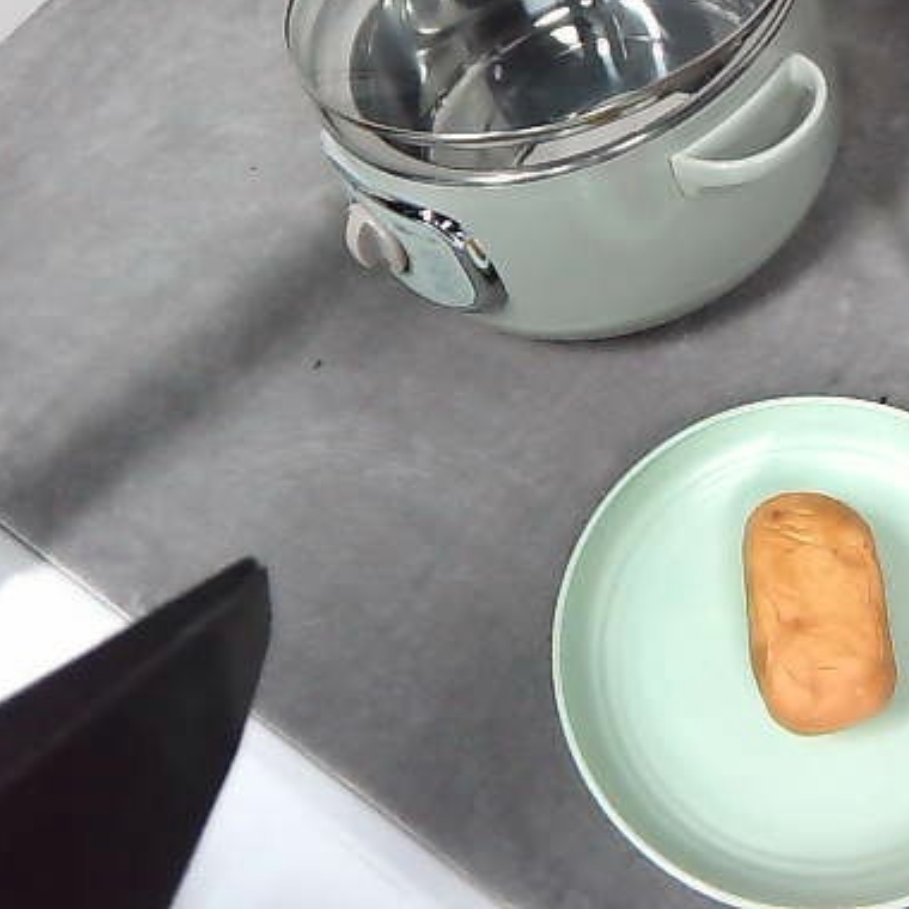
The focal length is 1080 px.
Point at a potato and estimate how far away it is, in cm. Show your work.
Location: (819, 611)
Opposite edges: (800, 491), (831, 730)
Span in pixels = √((831 - 800)² + (730 - 491)²) = 241 px
Actual span ≈ 9.0 cm
Depth = focal length · actual span / span in pixels = 1080 · 9.0 / 241 = 40.3 cm
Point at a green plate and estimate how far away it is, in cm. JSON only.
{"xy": [649, 718], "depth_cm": 42.5}
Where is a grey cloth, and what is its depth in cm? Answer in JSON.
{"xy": [185, 314], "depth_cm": 63.4}
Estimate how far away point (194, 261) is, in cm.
65.6
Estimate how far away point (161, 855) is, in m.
0.10
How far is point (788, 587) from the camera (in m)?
0.40
